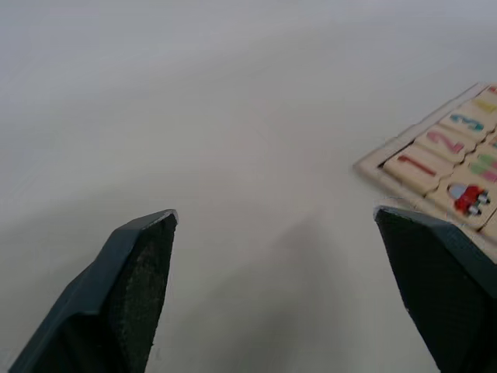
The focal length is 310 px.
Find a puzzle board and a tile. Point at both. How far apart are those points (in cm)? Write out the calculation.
Puzzle board: pixel (439, 165), depth ≈ 17.4 cm
Tile: pixel (420, 169), depth ≈ 17.0 cm
Gap across the image ≈ 1.3 cm
Depth gap = 17.4 - 17.0 = 0.4 cm
Straight-line distance = √(gap across the image² + depth gap²) = √(1.3² + 0.4²) = 1.4 cm
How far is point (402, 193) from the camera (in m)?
0.16
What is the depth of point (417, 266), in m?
0.08
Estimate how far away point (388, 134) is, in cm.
19.4
